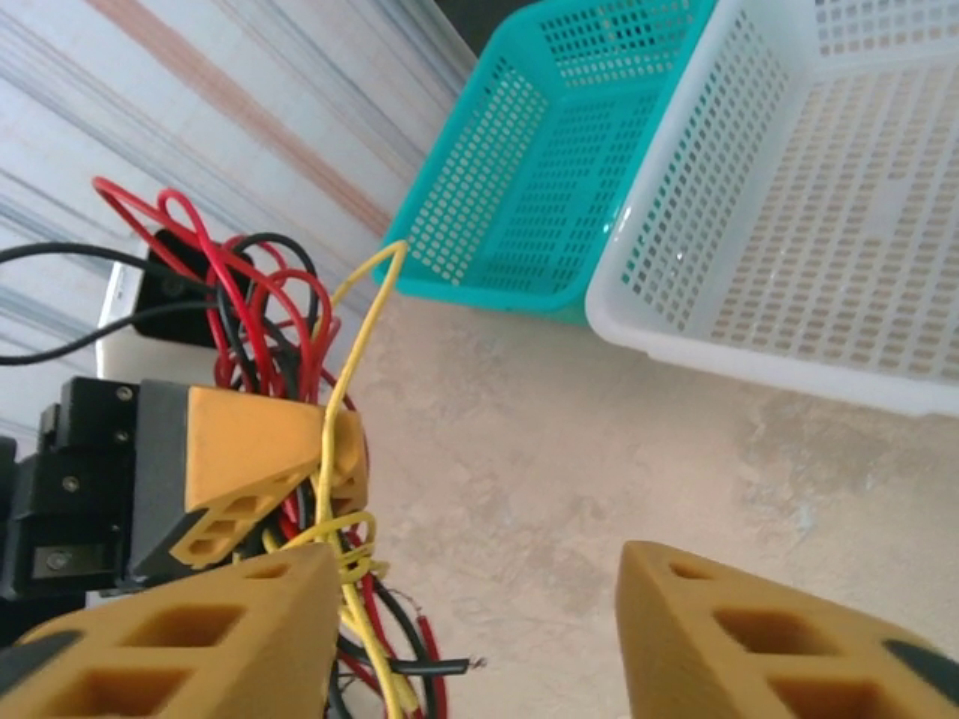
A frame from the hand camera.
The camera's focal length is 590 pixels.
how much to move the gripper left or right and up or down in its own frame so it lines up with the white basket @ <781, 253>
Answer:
right: 22.5 centimeters and down: 5.8 centimeters
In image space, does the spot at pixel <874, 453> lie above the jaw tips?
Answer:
yes
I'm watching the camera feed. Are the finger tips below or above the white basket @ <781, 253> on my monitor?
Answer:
below
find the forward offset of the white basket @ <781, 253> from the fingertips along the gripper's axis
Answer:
36.4 centimeters
